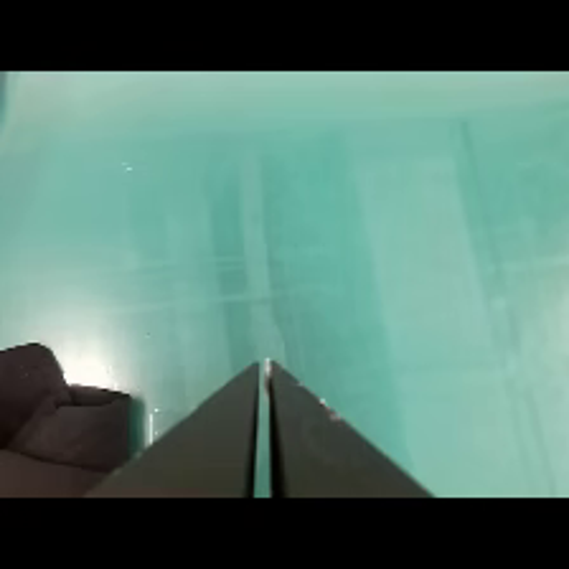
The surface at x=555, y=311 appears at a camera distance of 17.2 inches.
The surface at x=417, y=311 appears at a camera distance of 16.7 inches.
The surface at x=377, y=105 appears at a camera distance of 18.1 inches.
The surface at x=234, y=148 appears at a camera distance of 17.1 inches.
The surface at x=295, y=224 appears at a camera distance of 16.8 inches.
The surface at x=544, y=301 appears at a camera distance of 17.3 inches.
